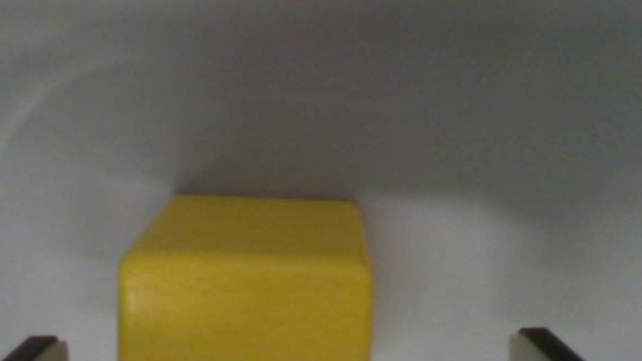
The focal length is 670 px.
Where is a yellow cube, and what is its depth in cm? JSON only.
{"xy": [246, 282], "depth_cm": 12.1}
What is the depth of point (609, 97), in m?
0.154
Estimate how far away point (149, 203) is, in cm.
16.3
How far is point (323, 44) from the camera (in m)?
0.156
